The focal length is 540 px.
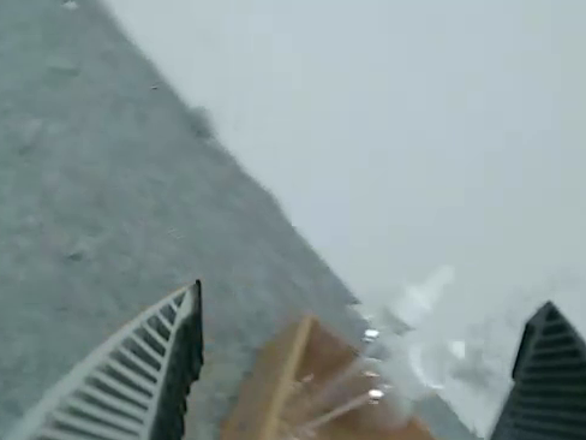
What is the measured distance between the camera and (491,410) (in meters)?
0.492

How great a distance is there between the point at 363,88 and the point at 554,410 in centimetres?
41.7

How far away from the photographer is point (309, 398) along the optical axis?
339 millimetres

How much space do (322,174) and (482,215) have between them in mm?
147

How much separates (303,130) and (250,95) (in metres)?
0.063

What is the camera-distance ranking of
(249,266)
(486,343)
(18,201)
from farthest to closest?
1. (486,343)
2. (249,266)
3. (18,201)

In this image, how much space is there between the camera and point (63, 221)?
0.961 ft

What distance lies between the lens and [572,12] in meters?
0.404

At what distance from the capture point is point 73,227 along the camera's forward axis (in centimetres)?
29.5

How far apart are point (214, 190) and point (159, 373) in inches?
12.38

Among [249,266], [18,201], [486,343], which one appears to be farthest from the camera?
[486,343]

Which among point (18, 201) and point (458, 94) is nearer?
point (18, 201)

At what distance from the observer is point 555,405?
0.293 feet

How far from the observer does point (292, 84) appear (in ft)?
1.658

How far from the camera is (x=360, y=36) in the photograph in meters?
0.469

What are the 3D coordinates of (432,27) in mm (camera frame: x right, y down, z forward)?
(112, -154, 444)

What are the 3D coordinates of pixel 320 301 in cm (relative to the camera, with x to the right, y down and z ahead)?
(2.1, 6.2, 41.5)

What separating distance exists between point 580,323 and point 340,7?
0.332 meters

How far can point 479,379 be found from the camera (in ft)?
1.658

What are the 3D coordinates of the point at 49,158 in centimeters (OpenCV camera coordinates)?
(-14.3, -3.6, 31.5)

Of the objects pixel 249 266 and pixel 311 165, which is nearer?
pixel 249 266

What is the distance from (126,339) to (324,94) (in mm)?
418

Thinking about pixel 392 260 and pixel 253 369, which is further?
pixel 392 260
